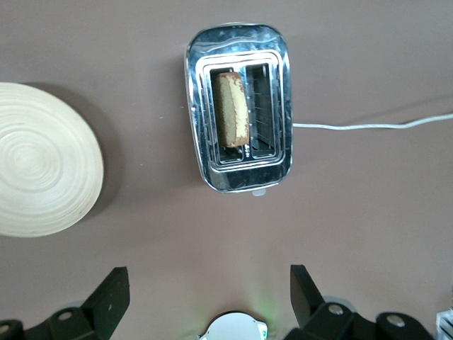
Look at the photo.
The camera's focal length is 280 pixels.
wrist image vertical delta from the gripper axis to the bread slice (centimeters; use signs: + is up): 13
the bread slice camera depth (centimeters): 37
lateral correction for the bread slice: right
